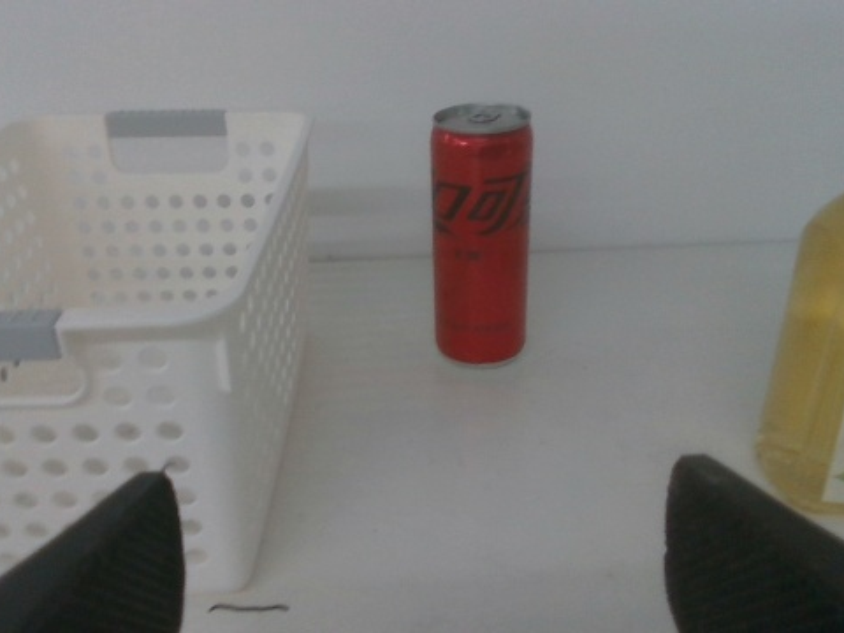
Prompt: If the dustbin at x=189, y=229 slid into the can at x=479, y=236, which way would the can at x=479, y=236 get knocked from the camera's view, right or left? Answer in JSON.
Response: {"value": "right"}

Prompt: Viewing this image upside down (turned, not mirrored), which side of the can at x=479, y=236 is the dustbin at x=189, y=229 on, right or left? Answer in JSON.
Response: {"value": "right"}

